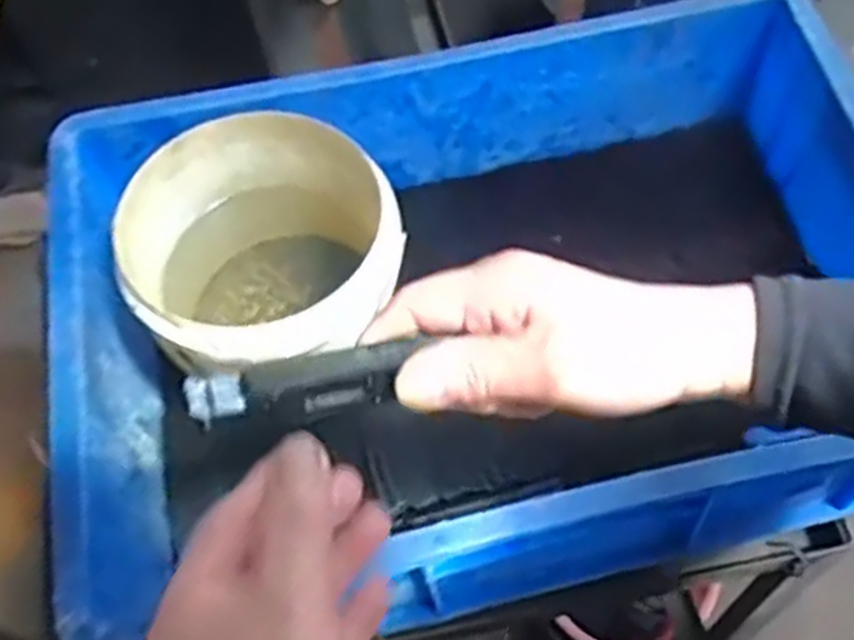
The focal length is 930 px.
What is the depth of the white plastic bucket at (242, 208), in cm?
59.4
